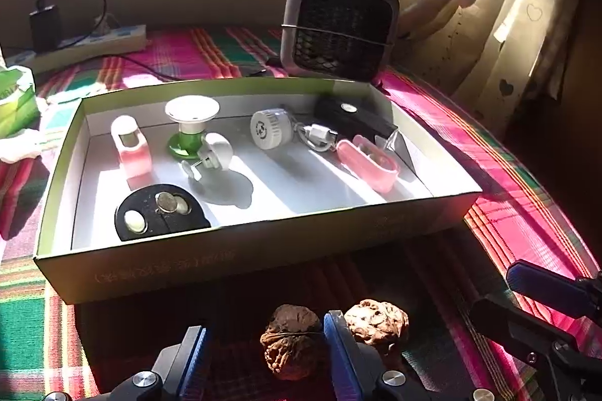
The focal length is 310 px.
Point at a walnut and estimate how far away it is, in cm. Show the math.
Location: (291, 341)
Edges: (260, 340), (321, 345)
Size in the image = sqrt((321 - 260)^2 + (345 - 340)^2) = 61 px
Actual size ≈ 2.2 cm
Depth = focal length * actual size / size in the image = 310 * 2.2 / 61 = 11.2 cm
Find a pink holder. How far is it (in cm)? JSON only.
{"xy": [372, 164], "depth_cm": 19.0}
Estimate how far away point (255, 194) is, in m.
0.18
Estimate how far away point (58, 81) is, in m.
0.28
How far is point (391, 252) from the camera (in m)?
0.17
